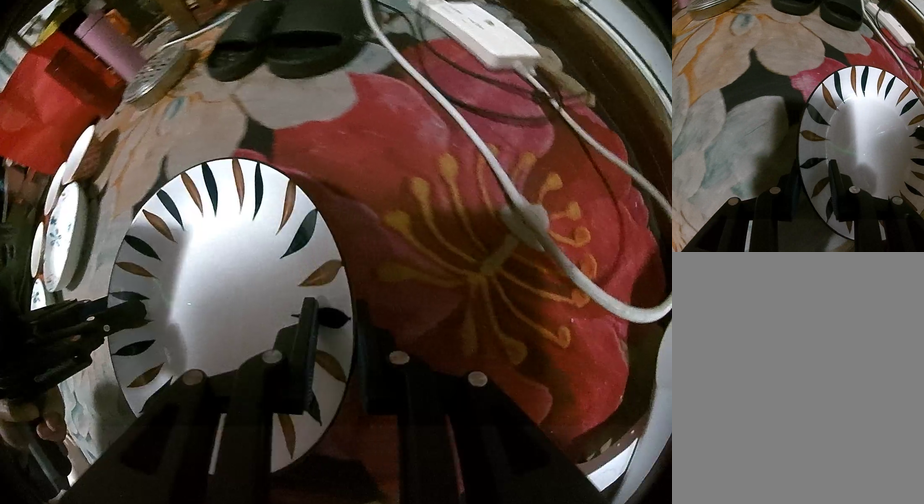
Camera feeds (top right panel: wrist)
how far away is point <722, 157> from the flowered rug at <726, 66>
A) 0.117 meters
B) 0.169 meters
A
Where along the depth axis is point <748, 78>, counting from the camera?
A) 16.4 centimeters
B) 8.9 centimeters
A
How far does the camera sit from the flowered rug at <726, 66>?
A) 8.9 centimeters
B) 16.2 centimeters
B
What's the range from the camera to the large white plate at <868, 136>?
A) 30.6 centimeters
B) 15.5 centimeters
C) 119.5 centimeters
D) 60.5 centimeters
B
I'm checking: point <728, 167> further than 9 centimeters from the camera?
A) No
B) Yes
B
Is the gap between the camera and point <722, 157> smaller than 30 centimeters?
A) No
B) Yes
B
